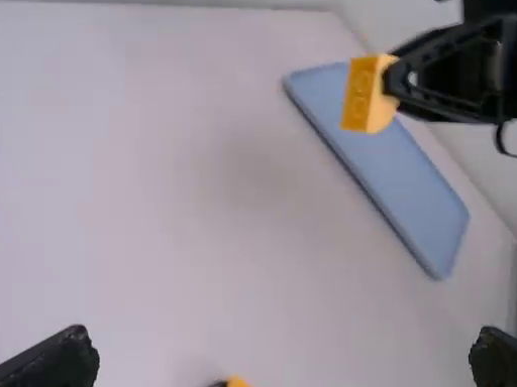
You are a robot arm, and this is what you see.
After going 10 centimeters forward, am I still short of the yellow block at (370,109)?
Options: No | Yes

Yes

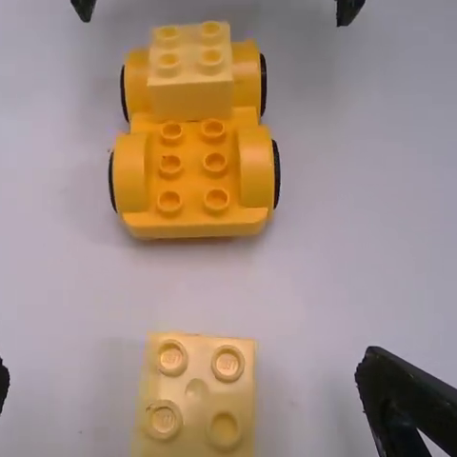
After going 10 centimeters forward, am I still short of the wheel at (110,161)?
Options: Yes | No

No

